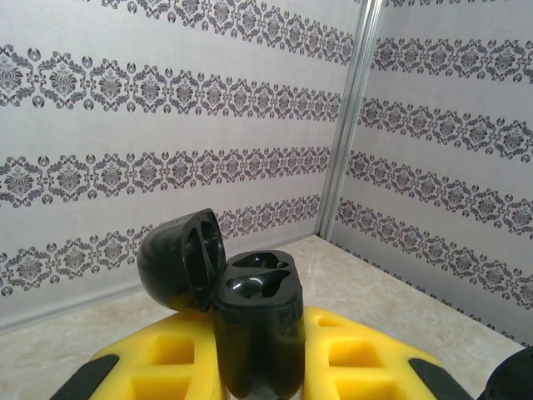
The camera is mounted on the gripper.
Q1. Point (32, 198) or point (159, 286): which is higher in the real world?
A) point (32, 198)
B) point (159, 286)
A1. B) point (159, 286)

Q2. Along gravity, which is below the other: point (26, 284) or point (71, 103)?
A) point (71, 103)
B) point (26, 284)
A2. B) point (26, 284)

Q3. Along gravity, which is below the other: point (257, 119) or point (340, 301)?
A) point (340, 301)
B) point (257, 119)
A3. A) point (340, 301)

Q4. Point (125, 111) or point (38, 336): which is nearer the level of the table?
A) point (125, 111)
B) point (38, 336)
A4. B) point (38, 336)

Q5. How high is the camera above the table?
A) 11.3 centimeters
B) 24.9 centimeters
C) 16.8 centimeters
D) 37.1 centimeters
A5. D) 37.1 centimeters

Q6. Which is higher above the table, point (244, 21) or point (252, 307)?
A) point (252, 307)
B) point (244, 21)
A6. B) point (244, 21)

